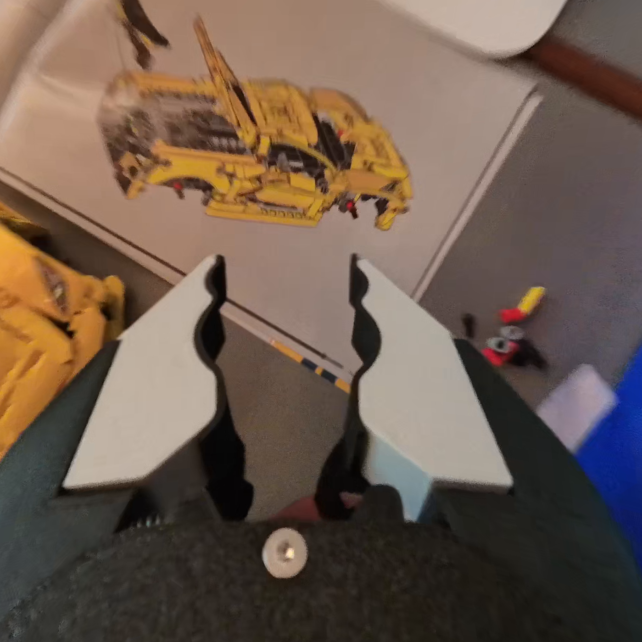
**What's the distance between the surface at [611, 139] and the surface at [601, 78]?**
0.034 metres

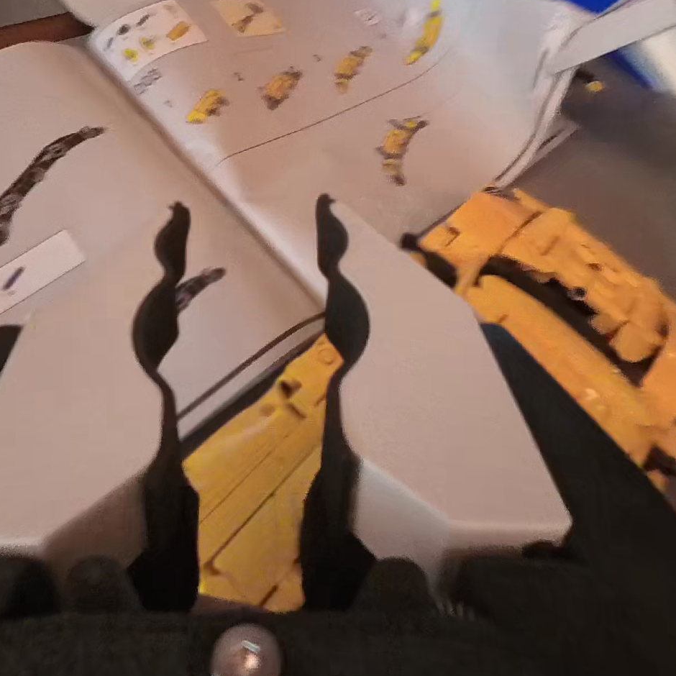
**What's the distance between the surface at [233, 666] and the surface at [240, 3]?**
0.345 metres

